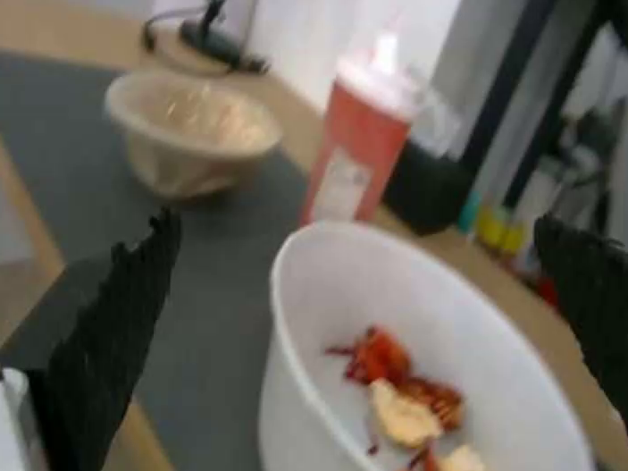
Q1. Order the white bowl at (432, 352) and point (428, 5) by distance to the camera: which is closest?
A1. white bowl at (432, 352)

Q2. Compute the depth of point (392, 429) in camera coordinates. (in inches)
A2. 13.8

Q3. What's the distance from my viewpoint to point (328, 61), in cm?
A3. 100.4

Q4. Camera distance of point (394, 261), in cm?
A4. 40.5

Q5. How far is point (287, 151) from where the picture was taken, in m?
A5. 0.778

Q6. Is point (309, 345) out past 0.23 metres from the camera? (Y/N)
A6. Y

